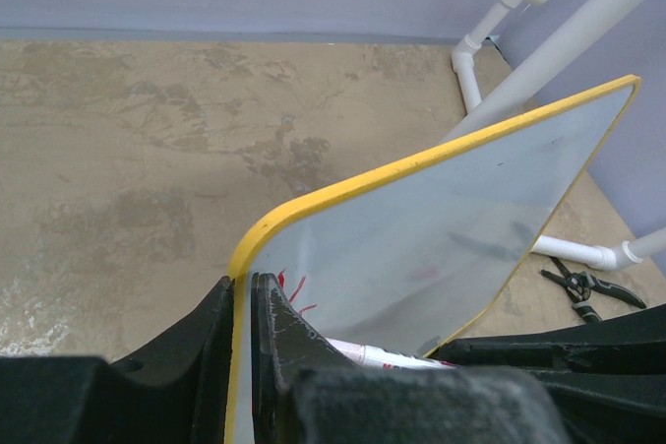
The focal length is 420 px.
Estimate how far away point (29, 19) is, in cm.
49.1
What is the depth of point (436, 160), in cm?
18.5
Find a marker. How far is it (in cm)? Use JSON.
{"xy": [368, 355], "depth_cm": 19.6}
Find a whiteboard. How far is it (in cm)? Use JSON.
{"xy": [394, 249], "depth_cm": 21.5}
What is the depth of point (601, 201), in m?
0.707
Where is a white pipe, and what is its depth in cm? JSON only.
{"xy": [565, 45], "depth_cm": 30.5}
